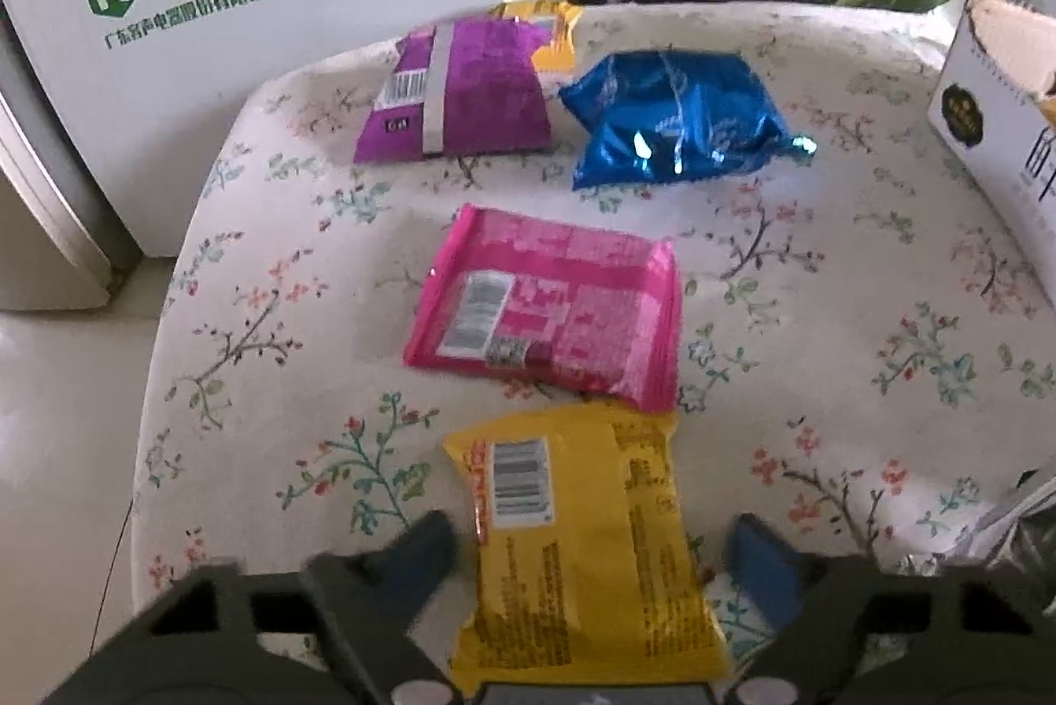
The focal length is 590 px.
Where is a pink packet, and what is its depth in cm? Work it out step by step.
Pixel: (551, 309)
Opposite edges: (424, 282), (679, 331)
Apparent size = sqrt((679 - 424)**2 + (331 - 282)**2) = 260 px
Real size ~ 8.8 cm
Distance = focal length * real size / apparent size = 590 * 8.8 / 260 = 20.0 cm
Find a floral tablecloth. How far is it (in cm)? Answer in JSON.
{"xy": [838, 297], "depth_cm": 20.6}
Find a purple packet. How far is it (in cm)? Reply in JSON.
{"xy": [460, 92], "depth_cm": 24.5}
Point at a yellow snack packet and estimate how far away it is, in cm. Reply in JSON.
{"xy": [582, 549], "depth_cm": 14.0}
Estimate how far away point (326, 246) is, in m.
0.220
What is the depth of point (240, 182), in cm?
25.1
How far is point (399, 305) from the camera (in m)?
0.201
